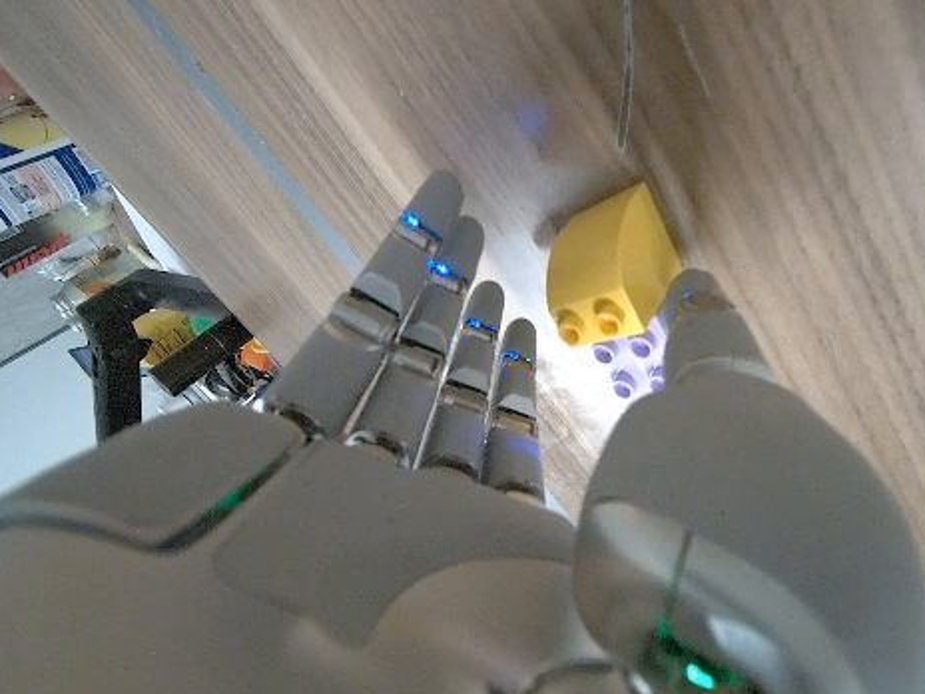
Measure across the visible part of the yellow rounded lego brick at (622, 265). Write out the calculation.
True size ≈ 4.7 cm
Opposite edges: (547, 300), (672, 243)
Size in the image = √((672 − 547)² + (300 − 243)²) = 137 px
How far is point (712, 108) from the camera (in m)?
0.125
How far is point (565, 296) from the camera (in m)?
0.137
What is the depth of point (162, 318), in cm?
79.8
